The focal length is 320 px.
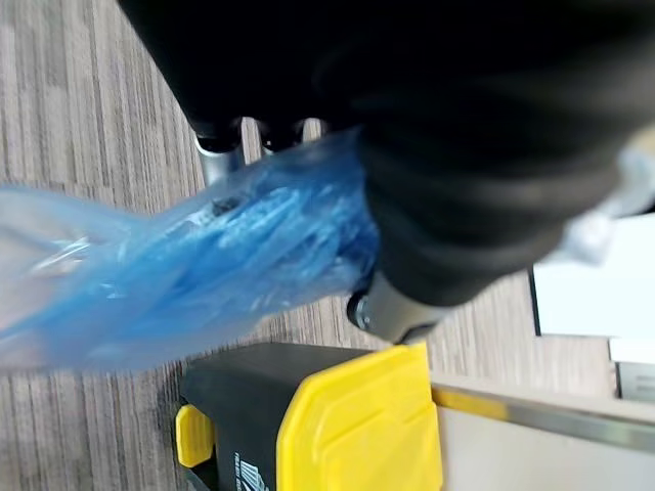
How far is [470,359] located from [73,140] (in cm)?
147.2

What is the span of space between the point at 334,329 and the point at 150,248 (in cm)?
80.9

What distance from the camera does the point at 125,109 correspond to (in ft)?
1.975

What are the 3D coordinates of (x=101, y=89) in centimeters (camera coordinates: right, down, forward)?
(-41.9, -31.6, 58.1)

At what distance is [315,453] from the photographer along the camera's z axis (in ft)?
1.097

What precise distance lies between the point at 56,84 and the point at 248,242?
0.695m

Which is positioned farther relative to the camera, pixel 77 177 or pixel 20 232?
pixel 77 177

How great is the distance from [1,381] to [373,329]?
0.632m

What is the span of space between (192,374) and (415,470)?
41.1 cm

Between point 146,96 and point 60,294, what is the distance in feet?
2.319

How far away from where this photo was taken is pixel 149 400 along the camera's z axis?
58.9 cm

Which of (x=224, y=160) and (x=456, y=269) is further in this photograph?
(x=224, y=160)

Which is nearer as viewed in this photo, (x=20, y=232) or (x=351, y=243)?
(x=351, y=243)

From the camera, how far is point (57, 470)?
49.9 centimetres

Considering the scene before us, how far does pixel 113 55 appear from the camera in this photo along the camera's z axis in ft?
1.954

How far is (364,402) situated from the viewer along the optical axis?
1.251 feet

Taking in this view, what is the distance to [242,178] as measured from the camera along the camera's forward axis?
0.099 m

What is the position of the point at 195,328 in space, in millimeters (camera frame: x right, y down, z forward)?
(-47, 22, 110)

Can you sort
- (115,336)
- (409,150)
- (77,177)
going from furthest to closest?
1. (77,177)
2. (115,336)
3. (409,150)

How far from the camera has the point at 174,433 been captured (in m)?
0.613

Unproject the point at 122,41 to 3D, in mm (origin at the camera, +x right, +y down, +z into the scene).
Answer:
(-400, -422, 606)

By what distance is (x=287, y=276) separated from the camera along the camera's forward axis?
0.329 ft

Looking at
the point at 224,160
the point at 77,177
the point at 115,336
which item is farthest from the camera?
the point at 77,177
